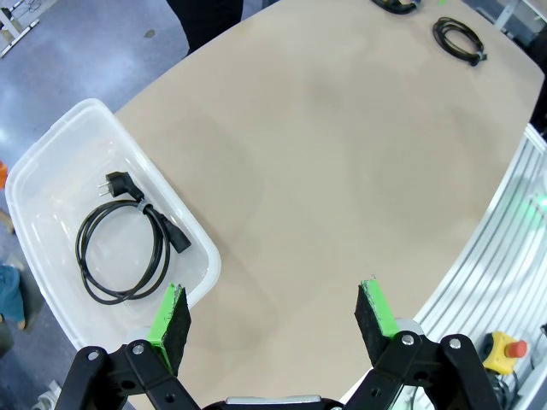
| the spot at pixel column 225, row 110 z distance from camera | 20 inches |
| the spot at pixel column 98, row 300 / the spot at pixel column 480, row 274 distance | 28 inches |
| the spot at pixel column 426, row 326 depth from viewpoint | 21 inches |
